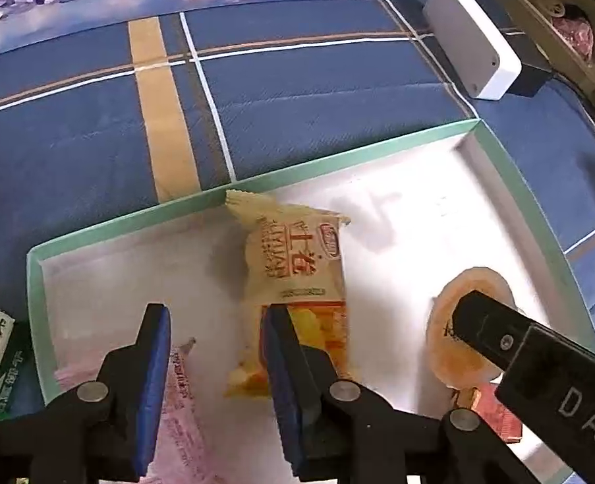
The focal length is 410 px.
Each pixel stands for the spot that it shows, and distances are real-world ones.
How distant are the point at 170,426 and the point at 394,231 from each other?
16.4 centimetres

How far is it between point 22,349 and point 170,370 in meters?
0.086

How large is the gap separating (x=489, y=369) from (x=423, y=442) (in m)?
0.088

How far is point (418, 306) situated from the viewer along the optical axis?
224 mm

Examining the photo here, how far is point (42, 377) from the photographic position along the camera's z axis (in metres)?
0.145

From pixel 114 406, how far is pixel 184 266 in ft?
0.460

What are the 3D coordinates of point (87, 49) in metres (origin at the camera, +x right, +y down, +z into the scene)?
(-0.159, -0.151, 0.260)

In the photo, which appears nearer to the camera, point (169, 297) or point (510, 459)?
point (510, 459)

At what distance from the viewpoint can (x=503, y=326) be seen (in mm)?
123

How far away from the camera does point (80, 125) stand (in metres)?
0.232

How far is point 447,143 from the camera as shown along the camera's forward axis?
10.40 inches

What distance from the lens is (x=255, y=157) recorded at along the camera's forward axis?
0.805ft

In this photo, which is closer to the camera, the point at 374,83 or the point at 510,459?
the point at 510,459

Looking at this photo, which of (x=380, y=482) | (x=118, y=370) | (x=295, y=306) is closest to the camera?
(x=380, y=482)

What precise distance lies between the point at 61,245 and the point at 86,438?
140mm

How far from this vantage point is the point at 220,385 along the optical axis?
188mm

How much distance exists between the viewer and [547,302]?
241 millimetres

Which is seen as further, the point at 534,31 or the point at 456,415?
the point at 534,31

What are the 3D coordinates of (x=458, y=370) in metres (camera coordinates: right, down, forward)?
(0.069, 0.053, 0.155)

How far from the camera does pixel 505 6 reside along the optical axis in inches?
17.64

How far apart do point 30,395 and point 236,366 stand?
110 mm

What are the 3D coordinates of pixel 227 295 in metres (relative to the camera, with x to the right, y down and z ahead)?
(-0.036, 0.028, 0.206)

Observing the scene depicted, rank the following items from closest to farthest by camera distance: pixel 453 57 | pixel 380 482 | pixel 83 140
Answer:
pixel 380 482, pixel 83 140, pixel 453 57
